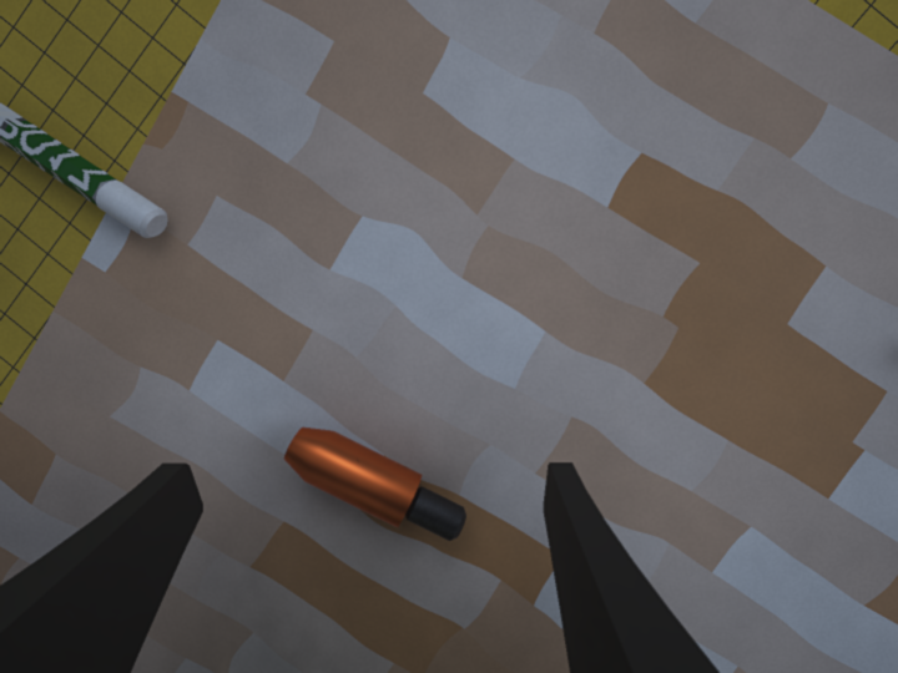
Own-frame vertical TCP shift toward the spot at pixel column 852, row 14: Up
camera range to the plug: 11 cm
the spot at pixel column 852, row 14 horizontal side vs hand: Right
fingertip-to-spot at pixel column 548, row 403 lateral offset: Right 4 cm
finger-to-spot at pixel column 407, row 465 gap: 2 cm
